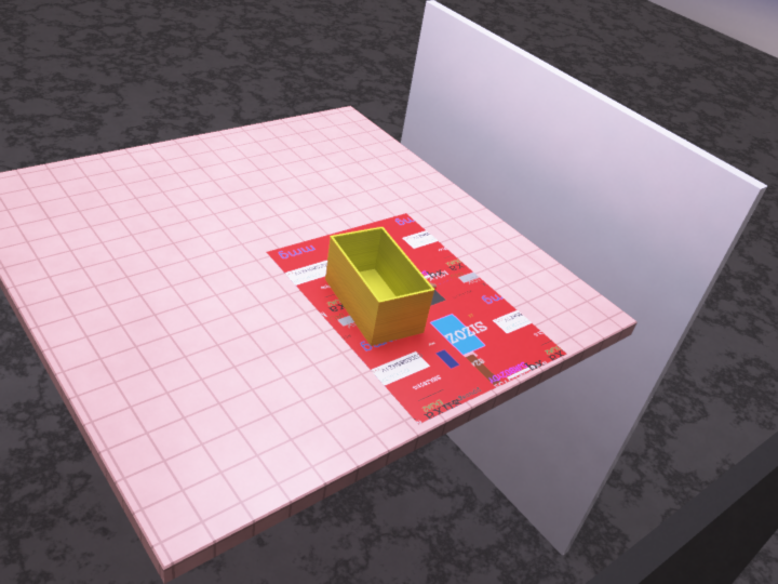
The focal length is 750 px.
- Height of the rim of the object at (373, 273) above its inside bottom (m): 0.075
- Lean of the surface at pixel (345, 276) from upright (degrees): 0
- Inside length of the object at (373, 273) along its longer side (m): 0.144
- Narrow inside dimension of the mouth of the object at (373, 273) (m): 0.078
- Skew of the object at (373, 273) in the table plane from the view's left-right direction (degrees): 62
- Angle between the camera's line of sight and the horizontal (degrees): 38
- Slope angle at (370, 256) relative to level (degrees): 90
